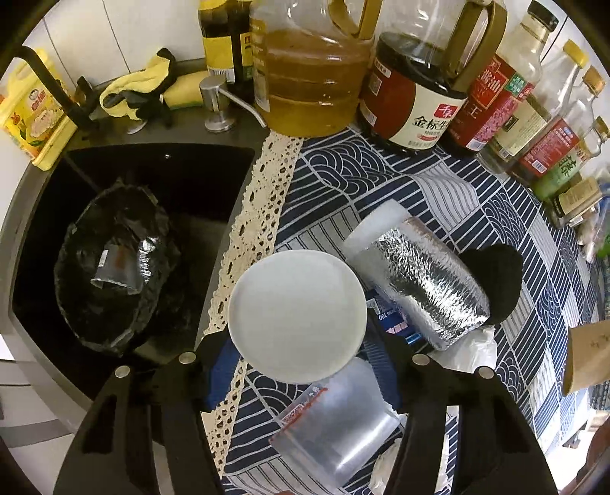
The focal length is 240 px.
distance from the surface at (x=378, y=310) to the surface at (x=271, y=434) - 12.6 cm.
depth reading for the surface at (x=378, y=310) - 15.6 cm.
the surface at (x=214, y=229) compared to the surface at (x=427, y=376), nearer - The surface at (x=427, y=376).
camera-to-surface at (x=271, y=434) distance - 14.0 cm.
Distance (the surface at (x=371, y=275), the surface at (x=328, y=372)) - 7.1 cm.
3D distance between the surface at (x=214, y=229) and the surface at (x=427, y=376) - 29.9 cm.
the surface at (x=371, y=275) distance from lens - 13.4 cm.
